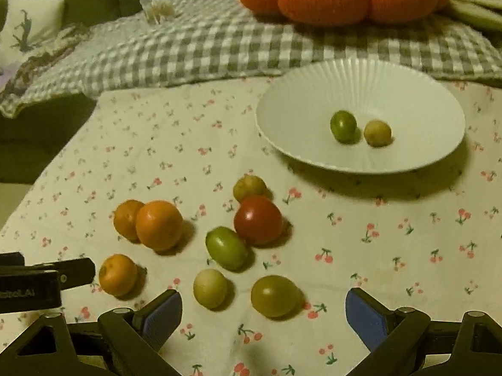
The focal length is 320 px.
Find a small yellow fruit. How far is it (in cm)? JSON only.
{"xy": [249, 187], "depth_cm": 26.9}
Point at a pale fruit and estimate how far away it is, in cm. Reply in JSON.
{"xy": [210, 288], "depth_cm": 21.6}
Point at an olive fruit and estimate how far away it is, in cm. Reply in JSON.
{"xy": [276, 296], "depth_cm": 20.3}
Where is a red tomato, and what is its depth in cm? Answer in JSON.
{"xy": [258, 220], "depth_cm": 24.0}
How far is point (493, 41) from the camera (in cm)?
43.3
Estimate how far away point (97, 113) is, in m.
0.478
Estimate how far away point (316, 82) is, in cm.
35.1
